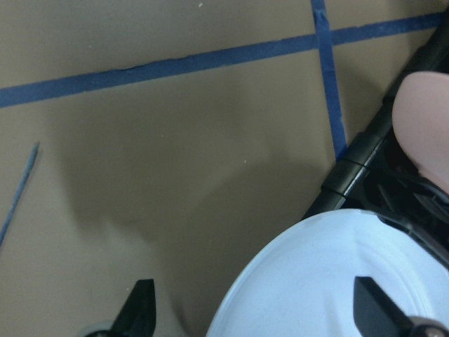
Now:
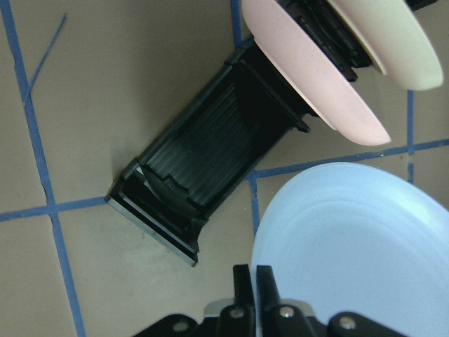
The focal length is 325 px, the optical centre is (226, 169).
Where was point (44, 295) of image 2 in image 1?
out of view
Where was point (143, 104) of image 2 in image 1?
[191, 282]
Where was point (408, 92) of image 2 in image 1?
out of view
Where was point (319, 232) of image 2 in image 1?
out of view
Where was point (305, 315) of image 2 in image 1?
on the gripper
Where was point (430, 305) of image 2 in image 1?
out of view
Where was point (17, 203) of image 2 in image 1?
out of view
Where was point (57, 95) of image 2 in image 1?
[35, 295]
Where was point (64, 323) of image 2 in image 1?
out of view
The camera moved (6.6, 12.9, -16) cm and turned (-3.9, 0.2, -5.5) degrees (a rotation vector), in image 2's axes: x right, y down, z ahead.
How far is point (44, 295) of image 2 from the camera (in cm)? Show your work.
Same point in image 1: out of view, so can't triangulate
Depth by eye ≈ 38.9 cm
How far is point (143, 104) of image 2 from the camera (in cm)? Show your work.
Same point in image 1: (191, 282)
Lens distortion: small
Without the rotation = (191, 282) rotated by (3.9, -0.2, 5.5) degrees = (181, 254)
Parallax in y = 254 - 104 = 150 px
Pixels from centre = 254 - 169 = 85 px
Depth = (focal length * move down - pixels from centre * move ahead) / parallax = (325 * 12.9 - 85 * (-16)) / 150 = (4192.5 - (-1360)) / 150 = 5552.5 / 150 = 37.0 cm
